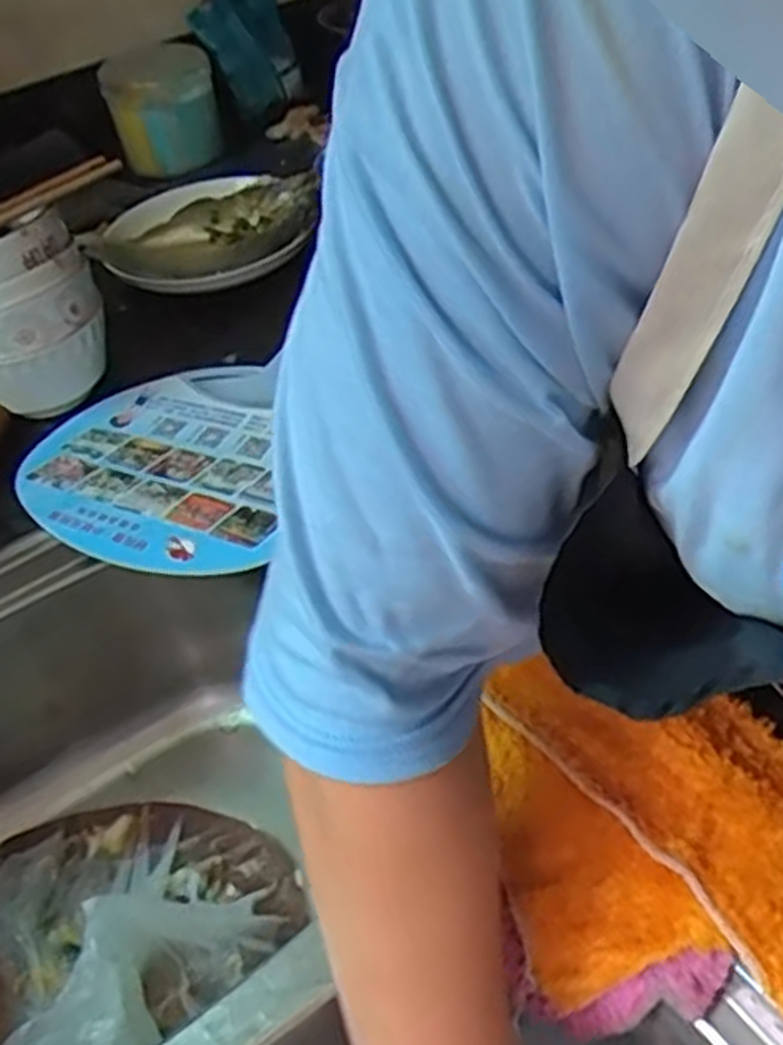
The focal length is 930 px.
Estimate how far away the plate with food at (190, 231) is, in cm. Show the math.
Edge pixels: (78, 247), (318, 203)
Physical size ≈ 23.0 cm
Size in pixels = sqrt((318 - 78)^2 + (247 - 203)^2) = 244 px
Distance = focal length * physical size / size in pixels = 930 * 23.0 / 244 = 87.7 cm
